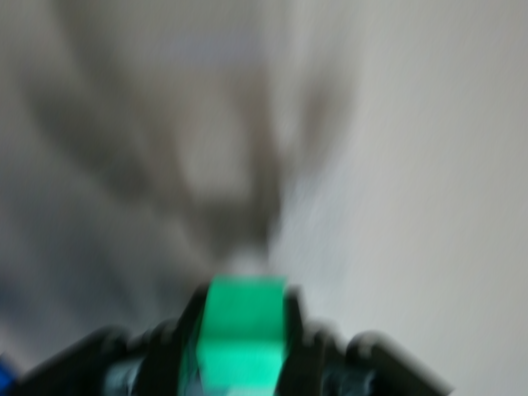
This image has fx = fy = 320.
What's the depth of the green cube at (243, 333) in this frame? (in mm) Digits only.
128
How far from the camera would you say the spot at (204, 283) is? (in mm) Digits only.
207
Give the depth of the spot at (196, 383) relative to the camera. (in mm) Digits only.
172
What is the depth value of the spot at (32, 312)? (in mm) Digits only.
223
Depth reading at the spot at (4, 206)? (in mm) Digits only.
175
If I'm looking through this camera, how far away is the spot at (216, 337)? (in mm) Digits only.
126
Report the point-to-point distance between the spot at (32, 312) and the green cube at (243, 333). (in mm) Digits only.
184
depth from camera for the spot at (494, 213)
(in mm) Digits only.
179
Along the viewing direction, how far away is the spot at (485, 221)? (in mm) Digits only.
182
